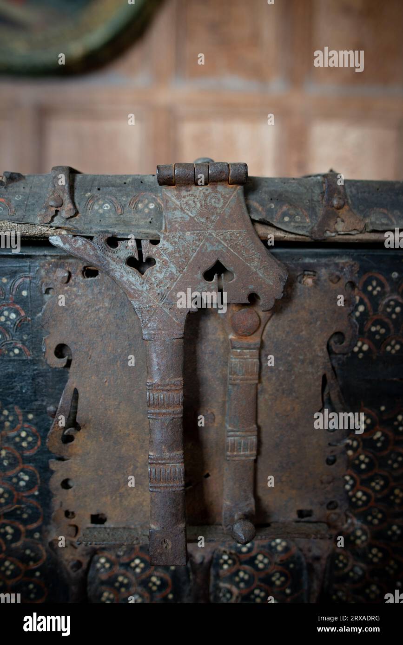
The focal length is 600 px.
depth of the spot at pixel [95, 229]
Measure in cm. 33.4
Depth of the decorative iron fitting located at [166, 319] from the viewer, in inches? 13.0
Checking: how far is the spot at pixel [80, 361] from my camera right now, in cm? 34.8
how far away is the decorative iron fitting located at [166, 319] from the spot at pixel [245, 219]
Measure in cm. 7.1
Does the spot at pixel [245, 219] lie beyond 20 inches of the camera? no
